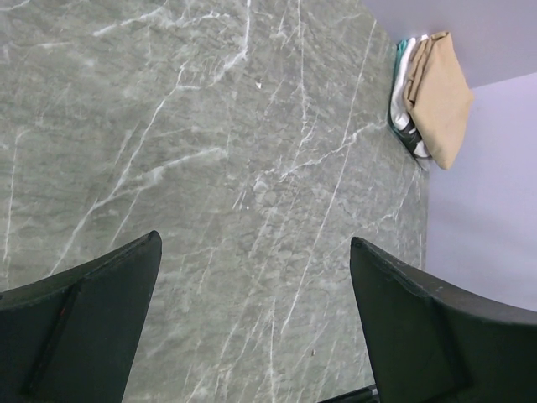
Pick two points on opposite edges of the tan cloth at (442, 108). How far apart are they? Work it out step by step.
Actual size: about 24.8 cm
Endpoints: (418, 44), (458, 151)
Apparent size = sqrt((458 - 418)^2 + (151 - 44)^2) = 114 px
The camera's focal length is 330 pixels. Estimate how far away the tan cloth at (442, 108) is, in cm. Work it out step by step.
Distance from the camera = focal length * actual size / apparent size = 330 * 24.8 / 114 = 71.8 cm
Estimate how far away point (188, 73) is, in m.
0.348
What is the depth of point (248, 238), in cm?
40.0
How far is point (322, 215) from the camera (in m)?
0.505
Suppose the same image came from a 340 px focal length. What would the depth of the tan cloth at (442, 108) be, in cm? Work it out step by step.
Distance from the camera = focal length * actual size / apparent size = 340 * 24.8 / 114 = 74.0 cm
